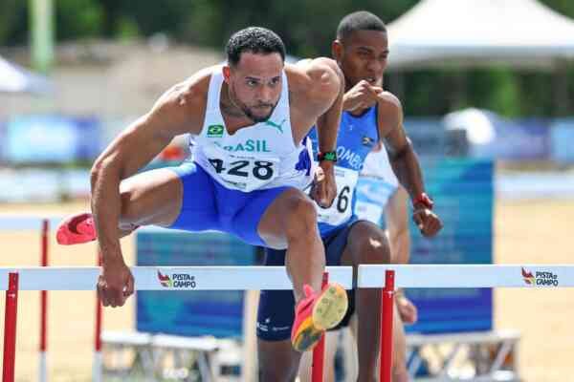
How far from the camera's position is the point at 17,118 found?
59719 millimetres

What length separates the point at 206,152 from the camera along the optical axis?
985 cm

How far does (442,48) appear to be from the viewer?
4103 centimetres

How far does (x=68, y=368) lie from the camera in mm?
19031

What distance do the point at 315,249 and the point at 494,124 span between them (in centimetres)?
5936

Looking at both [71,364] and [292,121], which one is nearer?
[292,121]

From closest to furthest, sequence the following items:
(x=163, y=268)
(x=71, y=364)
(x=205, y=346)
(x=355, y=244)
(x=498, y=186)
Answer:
(x=163, y=268)
(x=355, y=244)
(x=205, y=346)
(x=71, y=364)
(x=498, y=186)

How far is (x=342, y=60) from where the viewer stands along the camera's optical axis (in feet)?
38.1

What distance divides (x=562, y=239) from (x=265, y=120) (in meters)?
28.9

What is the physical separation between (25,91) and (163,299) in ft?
82.1

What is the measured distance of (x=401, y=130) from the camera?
11906 mm

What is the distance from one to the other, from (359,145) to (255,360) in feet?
16.4

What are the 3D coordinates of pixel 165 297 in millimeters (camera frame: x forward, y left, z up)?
(17578, 791, -697)

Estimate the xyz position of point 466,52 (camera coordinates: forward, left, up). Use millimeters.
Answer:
(41000, -2734, 2121)

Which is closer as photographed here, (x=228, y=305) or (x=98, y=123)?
(x=228, y=305)

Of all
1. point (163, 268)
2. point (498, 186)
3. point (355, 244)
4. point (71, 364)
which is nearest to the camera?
point (163, 268)

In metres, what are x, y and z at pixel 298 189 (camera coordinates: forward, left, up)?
(9.95, -0.04, 0.01)

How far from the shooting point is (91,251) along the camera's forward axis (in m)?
34.6

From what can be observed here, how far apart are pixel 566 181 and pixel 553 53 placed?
20309 mm

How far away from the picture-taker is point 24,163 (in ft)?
192

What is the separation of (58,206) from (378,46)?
38.2 metres

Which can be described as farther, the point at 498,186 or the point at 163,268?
the point at 498,186

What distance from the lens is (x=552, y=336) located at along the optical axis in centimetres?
2217
